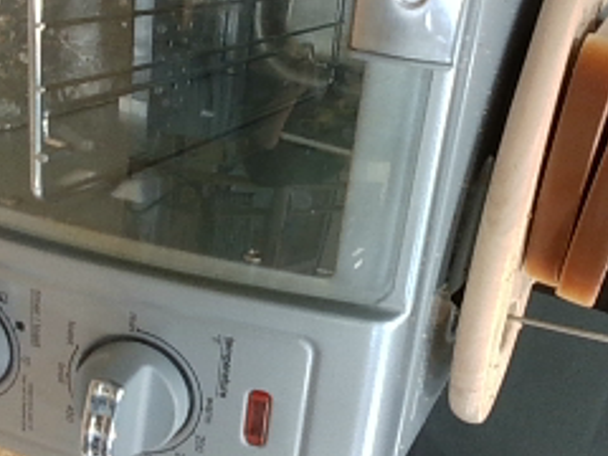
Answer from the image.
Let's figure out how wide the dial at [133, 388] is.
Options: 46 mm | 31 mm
31 mm
